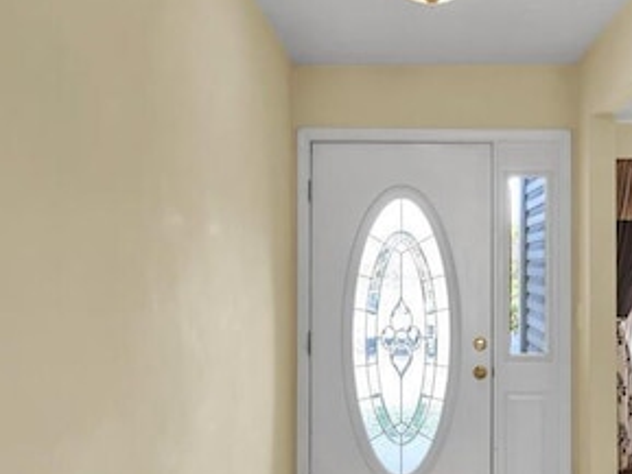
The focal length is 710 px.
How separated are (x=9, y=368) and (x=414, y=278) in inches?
110

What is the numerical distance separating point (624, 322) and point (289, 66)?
304 cm

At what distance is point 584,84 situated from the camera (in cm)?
350

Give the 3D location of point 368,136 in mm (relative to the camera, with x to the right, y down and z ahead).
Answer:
(290, -527, 3794)

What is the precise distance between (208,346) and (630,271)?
374cm

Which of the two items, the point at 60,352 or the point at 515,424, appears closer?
the point at 60,352

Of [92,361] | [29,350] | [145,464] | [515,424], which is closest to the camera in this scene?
[29,350]

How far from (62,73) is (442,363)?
280 centimetres

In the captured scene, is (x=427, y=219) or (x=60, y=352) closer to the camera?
(x=60, y=352)

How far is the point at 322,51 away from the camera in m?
3.58

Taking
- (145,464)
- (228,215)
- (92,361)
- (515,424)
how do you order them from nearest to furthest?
1. (92,361)
2. (145,464)
3. (228,215)
4. (515,424)

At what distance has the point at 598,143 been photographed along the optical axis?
339 cm

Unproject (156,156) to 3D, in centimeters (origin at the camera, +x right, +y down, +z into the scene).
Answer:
(-38, -19, 182)

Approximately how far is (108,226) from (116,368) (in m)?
0.30

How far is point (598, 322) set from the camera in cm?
331

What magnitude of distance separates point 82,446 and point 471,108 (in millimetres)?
2883

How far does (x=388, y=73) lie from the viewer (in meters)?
3.80

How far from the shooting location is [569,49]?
11.2 feet

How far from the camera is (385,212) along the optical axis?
3.79 meters

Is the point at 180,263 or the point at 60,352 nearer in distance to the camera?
the point at 60,352

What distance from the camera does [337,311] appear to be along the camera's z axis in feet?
12.4

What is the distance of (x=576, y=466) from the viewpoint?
3536mm

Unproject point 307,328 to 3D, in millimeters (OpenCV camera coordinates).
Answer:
(-34, 491, 3787)
